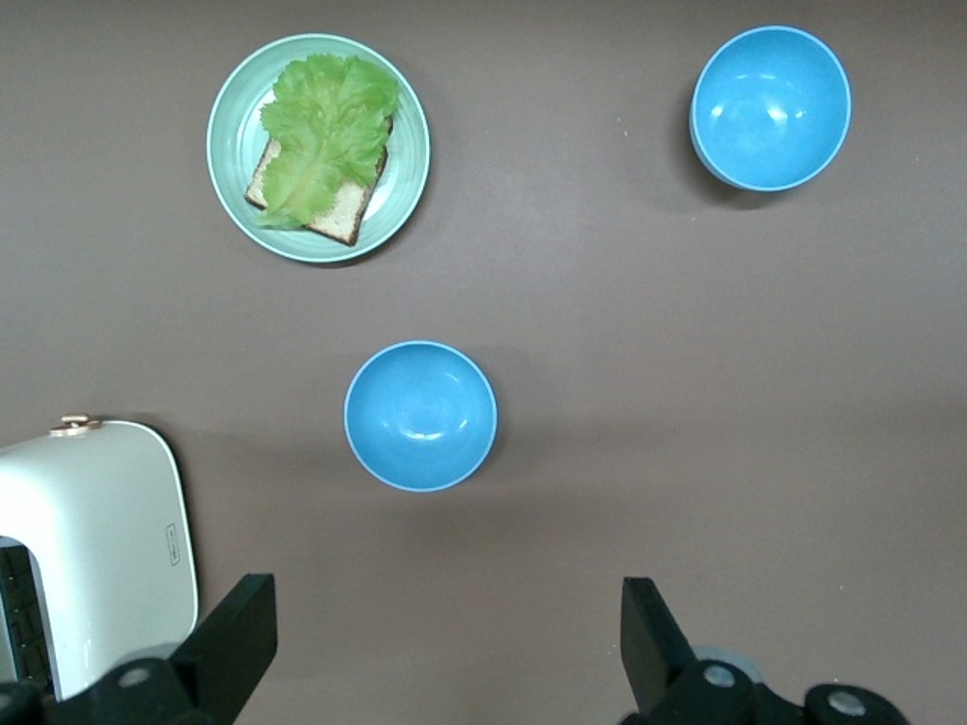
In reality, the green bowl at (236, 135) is 7.9 inches wide.
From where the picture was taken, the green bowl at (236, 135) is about 21.0 inches away.
